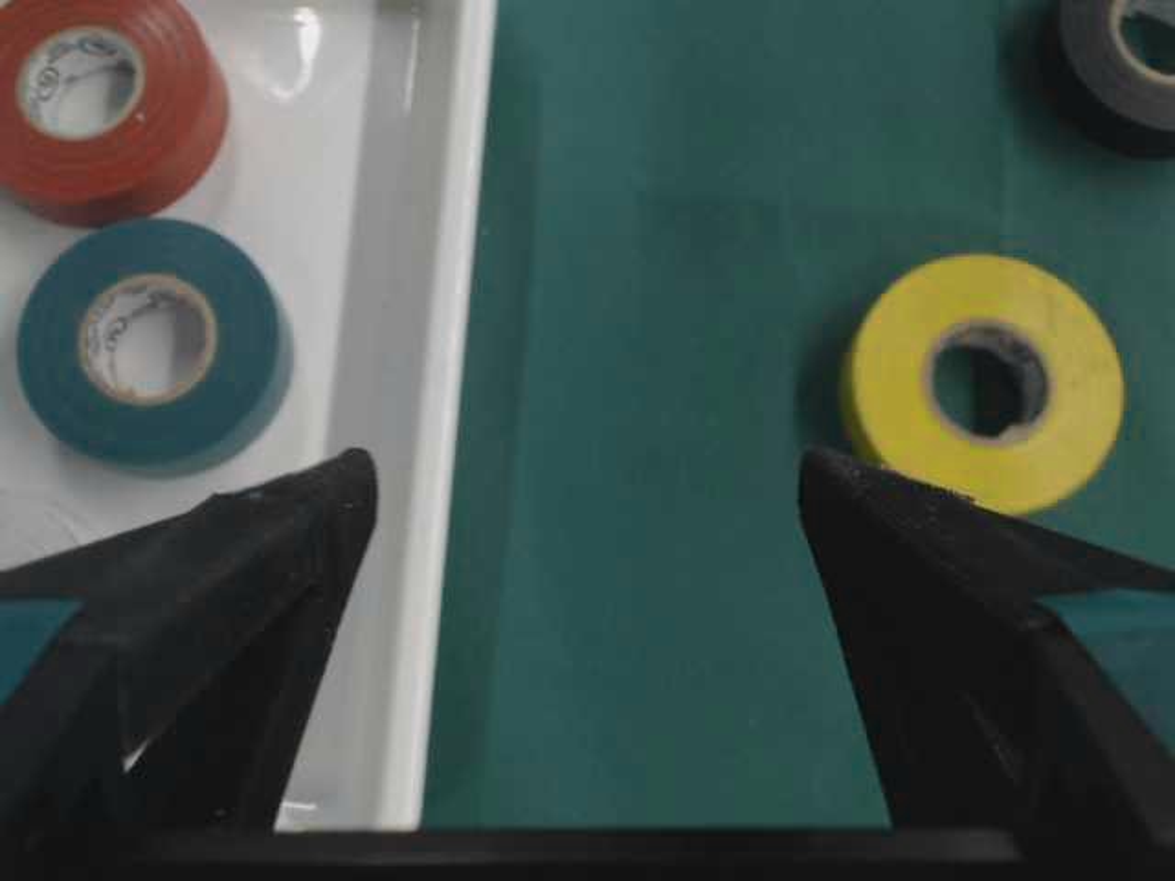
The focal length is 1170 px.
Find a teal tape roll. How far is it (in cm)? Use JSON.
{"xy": [136, 270], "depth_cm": 32.0}
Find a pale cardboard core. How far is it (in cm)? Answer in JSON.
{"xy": [149, 329], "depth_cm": 33.5}
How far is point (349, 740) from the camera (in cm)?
30.6
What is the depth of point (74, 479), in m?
0.326
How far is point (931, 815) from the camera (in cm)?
12.3
